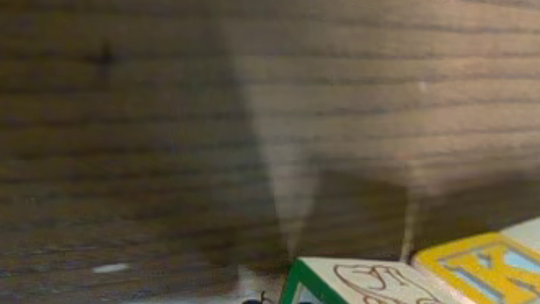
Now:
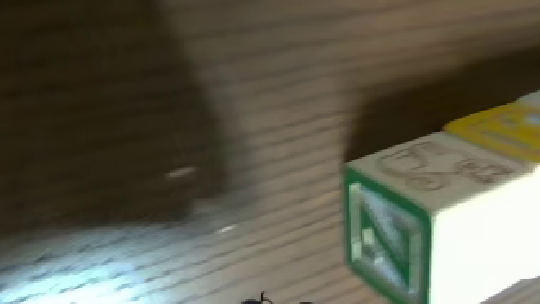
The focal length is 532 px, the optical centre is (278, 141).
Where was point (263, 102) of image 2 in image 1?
[219, 197]
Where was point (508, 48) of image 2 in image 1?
[499, 165]
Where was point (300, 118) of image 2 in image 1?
[260, 219]
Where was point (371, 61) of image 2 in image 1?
[348, 164]
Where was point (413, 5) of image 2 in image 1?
[403, 110]
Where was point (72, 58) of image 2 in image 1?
out of view
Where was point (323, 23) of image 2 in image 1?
[300, 119]
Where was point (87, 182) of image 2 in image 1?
out of view
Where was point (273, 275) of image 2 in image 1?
out of view
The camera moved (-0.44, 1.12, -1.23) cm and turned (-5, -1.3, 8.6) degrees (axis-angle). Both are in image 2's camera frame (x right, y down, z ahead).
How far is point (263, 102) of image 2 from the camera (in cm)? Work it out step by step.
In image 1: (219, 197)
Lens distortion: small
Without the rotation = (219, 197) rotated by (5, 1.3, -8.6) degrees = (237, 158)
Shift in y = 158 - 102 = 56 px
Pixels from centre = 158 - 141 = 17 px
Depth = (focal length * move down - pixels from centre * move ahead) / shift = (532 * 1.12 - 17 * (-1.23)) / 56 = (595.84 - (-20.91)) / 56 = 616.75 / 56 = 11.0 cm
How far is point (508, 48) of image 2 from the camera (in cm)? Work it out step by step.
In image 1: (499, 165)
Lens distortion: small
Without the rotation = (499, 165) rotated by (5, 1.3, -8.6) degrees = (511, 84)
Shift in y = 84 - 48 = 36 px
Pixels from centre = 84 - 141 = -57 px
Depth = (focal length * move down - pixels from centre * move ahead) / shift = (532 * 1.12 - (-57) * (-1.23)) / 36 = (595.84 - 70.11) / 36 = 525.73 / 36 = 14.6 cm
